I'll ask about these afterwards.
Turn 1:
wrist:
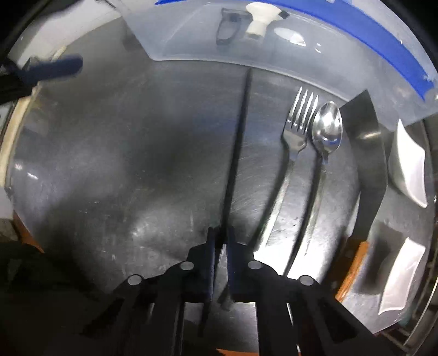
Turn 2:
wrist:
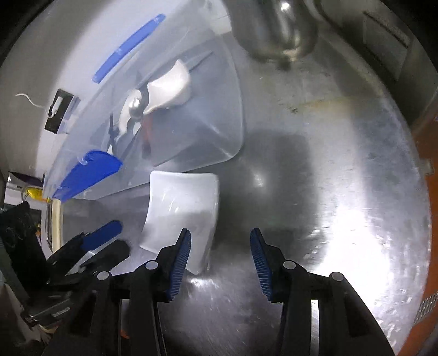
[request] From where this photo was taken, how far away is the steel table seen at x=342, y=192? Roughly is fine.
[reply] Approximately 12 cm.
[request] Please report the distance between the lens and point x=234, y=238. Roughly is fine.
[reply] Approximately 16 cm.
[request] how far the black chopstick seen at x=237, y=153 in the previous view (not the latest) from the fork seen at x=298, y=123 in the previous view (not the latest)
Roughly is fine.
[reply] Approximately 7 cm.
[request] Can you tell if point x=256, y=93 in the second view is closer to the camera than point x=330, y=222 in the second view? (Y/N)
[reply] N.
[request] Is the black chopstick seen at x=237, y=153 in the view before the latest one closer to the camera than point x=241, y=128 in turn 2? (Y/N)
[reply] Y.
